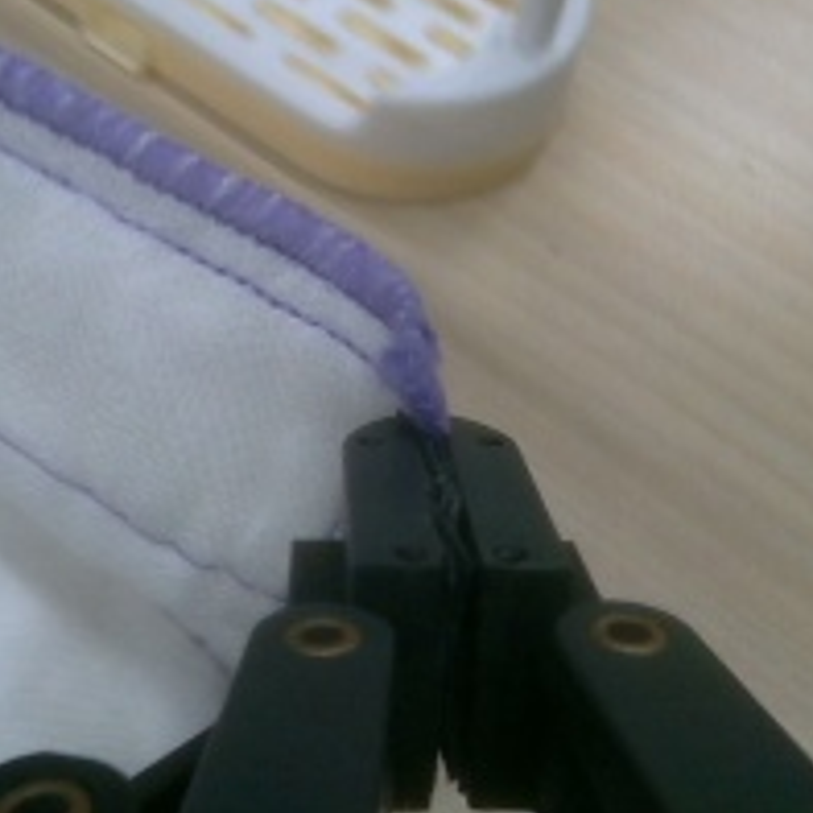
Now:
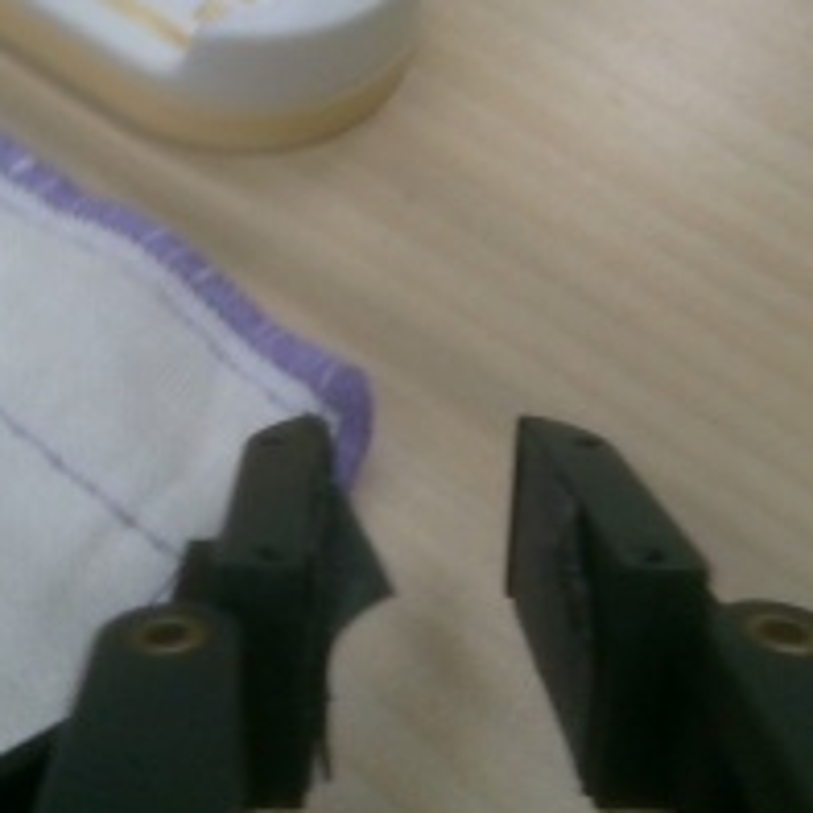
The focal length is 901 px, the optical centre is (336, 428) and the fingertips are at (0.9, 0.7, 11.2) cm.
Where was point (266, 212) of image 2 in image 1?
[424, 258]
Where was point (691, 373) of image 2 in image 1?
out of view
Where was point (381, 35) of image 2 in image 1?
[538, 103]
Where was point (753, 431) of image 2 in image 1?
out of view
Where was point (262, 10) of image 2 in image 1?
[435, 78]
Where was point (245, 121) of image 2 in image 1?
[410, 177]
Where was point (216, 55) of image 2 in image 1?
[391, 117]
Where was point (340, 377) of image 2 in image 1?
[488, 408]
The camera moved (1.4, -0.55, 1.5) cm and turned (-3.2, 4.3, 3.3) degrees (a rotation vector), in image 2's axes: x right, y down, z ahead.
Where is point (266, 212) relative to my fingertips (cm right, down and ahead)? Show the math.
In image 1: (424, 258)
Lens distortion: small
With the camera's turn undone = (424, 258) rotated by (3.2, -4.3, -3.3) degrees = (345, 203)
Disparity in x = 345 − 266 = 79 px
Pixels from centre = 345 − 336 = 9 px
Depth = (focal length × move right − pixels from centre × move ahead) / disparity = (901 × 1.4 − 9 × 1.5) / 79 = (1261.4 − 13.5) / 79 = 1247.9 / 79 = 15.8 cm
Right of the camera = (x − centre x) × depth / focal length = (266 − 336) × 15.8 / 901 = -1.2 cm
Down from the camera = (y − centre y) × depth / focal length = (212 − 428) × 15.8 / 901 = -3.8 cm
From the fingertips = (right, down, depth) − fingertips = (-1.2, -3.8, 15.8) − (0.9, 0.7, 11.2) = (-2.1, -4.5, 4.6) cm
Is that point where the fingertips would close? no
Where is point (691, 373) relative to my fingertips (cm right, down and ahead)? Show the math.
In image 1: out of view, so can't triangulate
Depth ≈ 15.2 cm
Right of the camera = (x − centre x) × depth / focal length = (691 − 336) × 15.2 / 901 = 6.0 cm
Down from the camera = (y − centre y) × depth / focal length = (373 − 428) × 15.2 / 901 = -0.9 cm
From the fingertips = (right, down, depth) − fingertips = (6.0, -0.9, 15.2) − (0.9, 0.7, 11.2) = (5.1, -1.6, 4.0) cm
Is that point where the fingertips would close? no
